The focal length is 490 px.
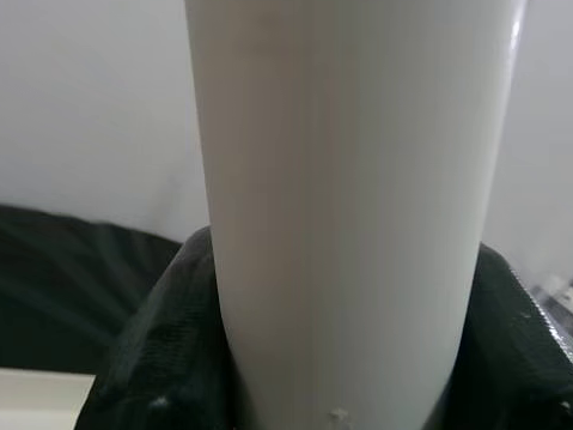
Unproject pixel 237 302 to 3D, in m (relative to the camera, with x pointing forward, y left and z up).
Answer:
(0.061, 0.006, -0.011)

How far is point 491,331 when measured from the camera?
0.198 ft

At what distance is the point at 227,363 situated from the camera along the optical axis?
0.217ft

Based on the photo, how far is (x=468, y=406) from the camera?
0.061m

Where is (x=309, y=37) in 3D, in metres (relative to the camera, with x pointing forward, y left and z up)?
(0.052, -0.002, 0.019)

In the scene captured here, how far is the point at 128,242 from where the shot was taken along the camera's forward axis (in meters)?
0.575

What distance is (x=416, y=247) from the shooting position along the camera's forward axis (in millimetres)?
54

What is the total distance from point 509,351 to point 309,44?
4.2 centimetres

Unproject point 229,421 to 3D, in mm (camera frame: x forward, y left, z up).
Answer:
(66, 8, -28)

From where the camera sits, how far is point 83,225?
533mm

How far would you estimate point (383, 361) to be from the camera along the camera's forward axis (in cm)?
5.7

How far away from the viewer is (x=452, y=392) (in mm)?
66

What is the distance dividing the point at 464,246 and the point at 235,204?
1.08 inches

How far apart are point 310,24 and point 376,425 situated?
48 mm

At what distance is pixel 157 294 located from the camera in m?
0.066

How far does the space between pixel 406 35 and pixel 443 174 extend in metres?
0.016

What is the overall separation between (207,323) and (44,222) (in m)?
0.503
